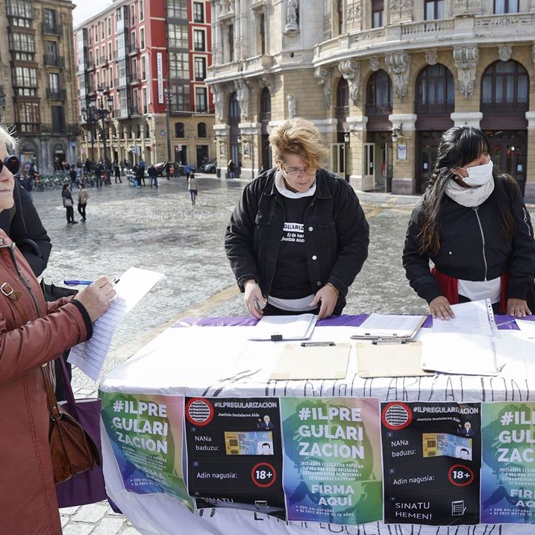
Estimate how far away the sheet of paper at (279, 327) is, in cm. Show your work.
Endpoints: (254, 329), (315, 326)
Real span ≈ 34.0 cm
Span in pixels = √((315 - 254)² + (329 - 326)²) = 61 px
Focal length ≈ 560 px
Depth = focal length · real span / span in pixels = 560 · 34.0 / 61 = 312.1 cm
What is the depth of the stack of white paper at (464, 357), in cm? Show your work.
Endpoints: (421, 353), (496, 356)
Real span ≈ 34.8 cm
Span in pixels = √((496 - 421)² + (356 - 353)²) = 75 px
Depth = focal length · real span / span in pixels = 560 · 34.8 / 75 = 259.8 cm
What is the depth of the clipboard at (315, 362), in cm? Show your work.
Endpoints: (275, 362), (349, 362)
Real span ≈ 34.1 cm
Span in pixels = 349 - 275 = 74 px
Depth = focal length · real span / span in pixels = 560 · 34.1 / 74 = 258.1 cm
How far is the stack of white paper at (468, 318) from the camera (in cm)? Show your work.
Endpoints: (432, 320), (496, 325)
Real span ≈ 35.1 cm
Span in pixels = √((496 - 432)² + (325 - 320)²) = 64 px
Depth = focal length · real span / span in pixels = 560 · 35.1 / 64 = 307.1 cm
